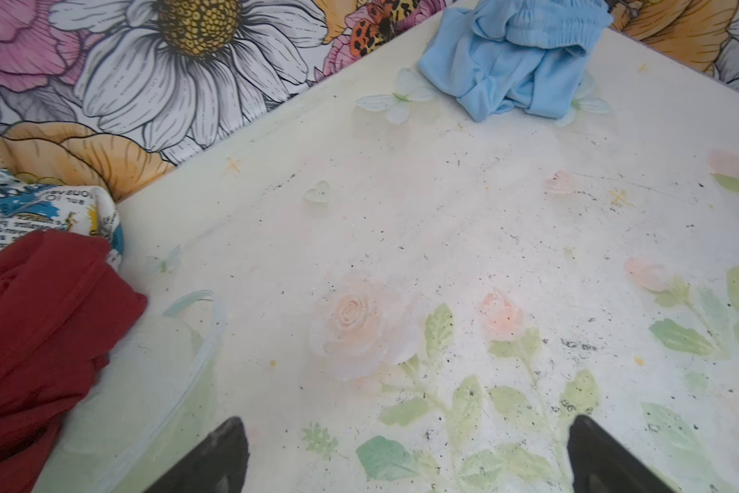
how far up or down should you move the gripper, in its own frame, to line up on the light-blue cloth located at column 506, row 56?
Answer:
108 mm up
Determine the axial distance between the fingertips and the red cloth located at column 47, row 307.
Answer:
163 mm
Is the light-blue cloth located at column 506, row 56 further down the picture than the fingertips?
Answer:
no
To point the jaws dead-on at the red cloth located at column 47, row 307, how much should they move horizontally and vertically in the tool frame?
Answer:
296 mm to the left / 71 mm down
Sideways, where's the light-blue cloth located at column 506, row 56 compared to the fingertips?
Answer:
126 mm to the right
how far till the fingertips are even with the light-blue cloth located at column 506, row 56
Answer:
407 mm
